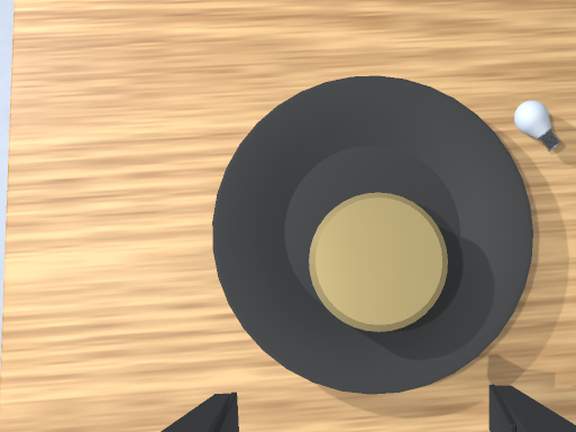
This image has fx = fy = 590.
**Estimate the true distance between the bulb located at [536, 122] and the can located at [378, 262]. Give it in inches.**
Approximately 5.8 inches.

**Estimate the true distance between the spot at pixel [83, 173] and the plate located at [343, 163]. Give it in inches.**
Approximately 6.9 inches.

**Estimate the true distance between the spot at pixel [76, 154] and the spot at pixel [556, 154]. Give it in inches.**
Approximately 13.1 inches.

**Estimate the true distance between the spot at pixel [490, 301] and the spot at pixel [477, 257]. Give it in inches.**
Approximately 1.2 inches.

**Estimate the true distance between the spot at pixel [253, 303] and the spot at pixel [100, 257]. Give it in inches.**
Approximately 4.3 inches.

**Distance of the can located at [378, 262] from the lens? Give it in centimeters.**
Approximately 35.5 centimeters.

